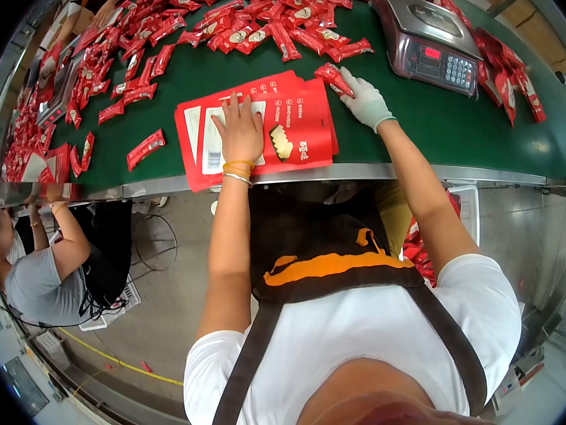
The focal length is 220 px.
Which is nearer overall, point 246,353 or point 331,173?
point 246,353

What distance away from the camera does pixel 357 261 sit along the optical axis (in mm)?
275

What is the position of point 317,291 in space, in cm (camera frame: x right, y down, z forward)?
(4.2, 9.7, 25.3)

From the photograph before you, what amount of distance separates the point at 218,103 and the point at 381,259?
0.46m

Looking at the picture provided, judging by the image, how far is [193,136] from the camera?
438 mm

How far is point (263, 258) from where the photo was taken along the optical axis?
1.607 feet

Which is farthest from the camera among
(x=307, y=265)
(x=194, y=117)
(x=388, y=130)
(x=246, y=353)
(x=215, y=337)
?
(x=194, y=117)

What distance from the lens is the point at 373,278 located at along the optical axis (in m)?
0.24

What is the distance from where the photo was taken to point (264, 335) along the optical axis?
0.22 m

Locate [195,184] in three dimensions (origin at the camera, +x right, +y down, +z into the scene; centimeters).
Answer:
(-19.2, -6.0, 44.6)

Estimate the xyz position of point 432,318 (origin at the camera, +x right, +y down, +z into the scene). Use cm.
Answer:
(15.0, 10.8, 16.2)

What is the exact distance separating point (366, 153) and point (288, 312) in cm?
38.2

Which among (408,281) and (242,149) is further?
(242,149)

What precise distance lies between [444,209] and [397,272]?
159 millimetres

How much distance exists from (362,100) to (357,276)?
339 millimetres

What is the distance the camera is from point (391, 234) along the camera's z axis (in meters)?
0.55

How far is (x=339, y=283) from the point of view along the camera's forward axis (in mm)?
253

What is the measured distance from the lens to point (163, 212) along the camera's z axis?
1154 mm

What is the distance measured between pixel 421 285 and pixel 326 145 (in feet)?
0.97

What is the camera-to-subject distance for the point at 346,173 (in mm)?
477

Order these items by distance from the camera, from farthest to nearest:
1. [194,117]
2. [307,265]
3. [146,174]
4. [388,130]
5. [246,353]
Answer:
[146,174] > [194,117] > [388,130] > [307,265] > [246,353]

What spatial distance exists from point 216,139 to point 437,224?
1.543ft

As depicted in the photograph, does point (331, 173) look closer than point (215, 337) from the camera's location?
No
